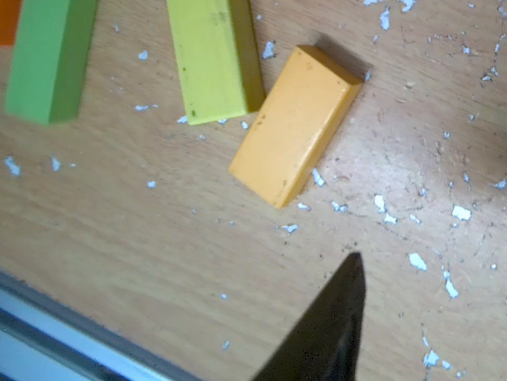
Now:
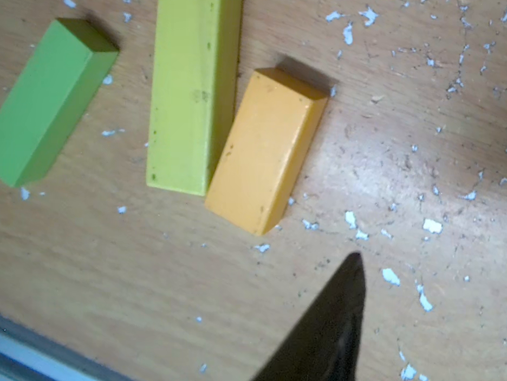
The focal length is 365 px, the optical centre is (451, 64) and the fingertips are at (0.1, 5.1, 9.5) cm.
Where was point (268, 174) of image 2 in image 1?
[296, 150]
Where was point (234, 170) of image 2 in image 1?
[263, 141]
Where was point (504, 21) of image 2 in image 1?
out of view
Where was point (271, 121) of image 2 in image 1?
[305, 98]
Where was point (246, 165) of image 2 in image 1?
[276, 139]
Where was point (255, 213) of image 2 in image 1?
[278, 186]
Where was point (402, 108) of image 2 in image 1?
[435, 95]
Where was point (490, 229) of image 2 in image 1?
out of view
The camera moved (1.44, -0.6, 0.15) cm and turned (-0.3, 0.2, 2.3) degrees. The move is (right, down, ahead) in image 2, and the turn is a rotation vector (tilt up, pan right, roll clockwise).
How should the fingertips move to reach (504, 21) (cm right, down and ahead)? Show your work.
Same point in image 1: out of view, so can't triangulate
Depth by eye ~ 15.3 cm
Right of the camera = (x - centre x) * depth / focal length = (504 - 451) * 15.3 / 365 = 2.2 cm
Down from the camera = (y - centre y) * depth / focal length = (21 - 64) * 15.3 / 365 = -1.8 cm
From the fingertips = (right, down, depth) - fingertips = (2.2, -1.8, 15.3) - (0.1, 5.1, 9.5) = (2.1, -6.9, 5.8) cm
Between the fingers? no
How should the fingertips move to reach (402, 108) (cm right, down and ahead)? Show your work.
Same point in image 1: (435, 95)
Lens distortion: small
Corrected for the turn = (435, 95) rotated by (0.3, -0.2, -2.3) degrees = (435, 94)
Disparity in x = 435 - 402 = 33 px
Pixels from centre = 435 - 451 = -16 px
Depth = (focal length * move right - pixels from centre * move ahead) / disparity = (365 * 1.44 - (-16) * 0.15) / 33 = (525.6 - (-2.4)) / 33 = 528 / 33 = 16.0 cm
Right of the camera = (x - centre x) * depth / focal length = (402 - 451) * 16.0 / 365 = -2.1 cm
Down from the camera = (y - centre y) * depth / focal length = (108 - 64) * 16.0 / 365 = 1.9 cm
From the fingertips = (right, down, depth) - fingertips = (-2.1, 1.9, 16.0) - (0.1, 5.1, 9.5) = (-2.2, -3.2, 6.5) cm
Between the fingers? no
